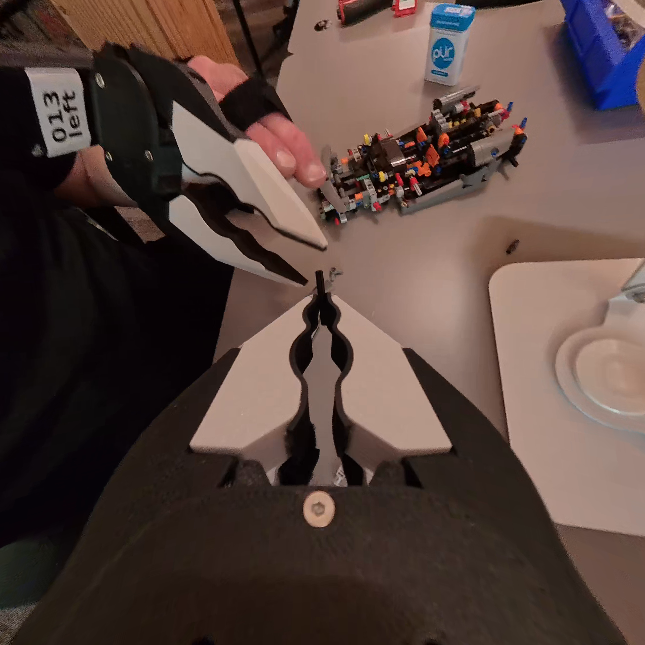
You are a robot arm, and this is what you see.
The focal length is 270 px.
**Let me check the distance from pixel (401,312) to pixel (239,554). Measure in inches. A rough figure will do. Don't use digits.**
eleven inches

**Estimate depth: pixel (446,251). Measure in inches. A rough figure will do. Don't use digits.**
twelve inches

**the depth at pixel (401,312) (inches)? A rough figure will do. Don't use digits.**
twelve inches

**Distance of pixel (463,390) from camera < 16 inches?**
yes

**Which is closer to the camera if you compare pixel (239,554) and pixel (223,286)?**
pixel (239,554)

**Estimate the camera's range to pixel (465,339). Measure in inches. A rough figure will do. Don't use digits.**
eleven inches

**For this image, determine the depth of pixel (595,7). Measure in inches. A rough figure will do. Don't use digits.**
twelve inches

